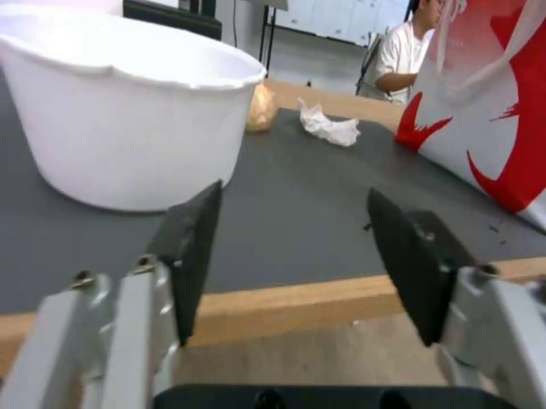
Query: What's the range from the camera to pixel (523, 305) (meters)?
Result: Close to 0.065 m.
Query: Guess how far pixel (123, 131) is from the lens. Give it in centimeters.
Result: Its depth is about 19.3 cm.
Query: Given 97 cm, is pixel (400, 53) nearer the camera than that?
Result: No
